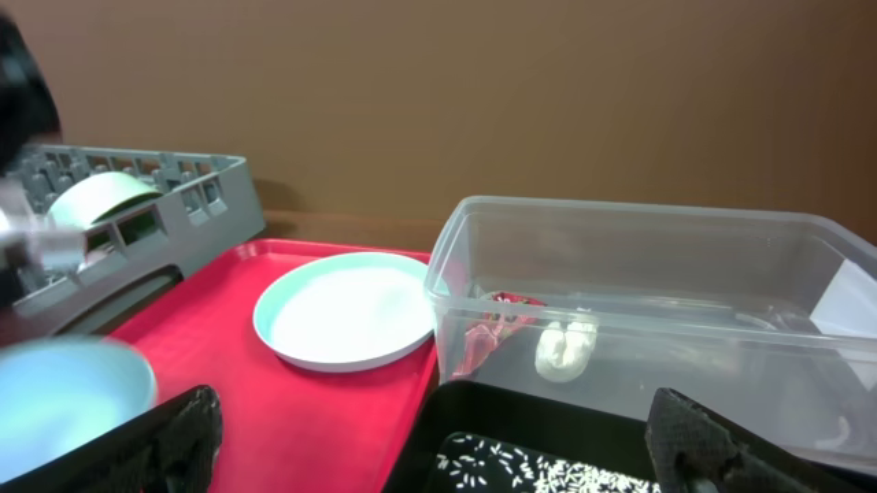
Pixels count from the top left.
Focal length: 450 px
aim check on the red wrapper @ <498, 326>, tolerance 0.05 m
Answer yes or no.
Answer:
No.
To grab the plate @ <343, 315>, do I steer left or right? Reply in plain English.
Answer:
The lateral correction needed for the plate @ <343, 315> is to the left.
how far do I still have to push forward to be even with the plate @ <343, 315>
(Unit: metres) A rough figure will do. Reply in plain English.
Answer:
The along-axis distance from the fingertips to the plate @ <343, 315> works out to 0.30 m.
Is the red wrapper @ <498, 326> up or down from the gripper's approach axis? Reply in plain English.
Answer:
For pointing at the red wrapper @ <498, 326>, the required vertical shift in the end effector's frame is down.
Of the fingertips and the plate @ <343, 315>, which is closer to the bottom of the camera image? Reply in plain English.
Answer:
The fingertips are closer to the bottom edge than the plate @ <343, 315>.
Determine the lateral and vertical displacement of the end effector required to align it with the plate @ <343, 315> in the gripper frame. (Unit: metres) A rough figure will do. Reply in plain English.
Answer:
To center the plate @ <343, 315> on the tool axis, the gripper moves 0.09 m left and 0.17 m down.
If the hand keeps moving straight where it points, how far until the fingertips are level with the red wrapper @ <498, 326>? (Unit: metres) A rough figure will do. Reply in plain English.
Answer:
The approach depth from the fingertips to the red wrapper @ <498, 326> is about 0.16 m.
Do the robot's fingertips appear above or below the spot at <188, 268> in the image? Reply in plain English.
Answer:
The robot's fingertips appear below the spot at <188, 268> in the image.
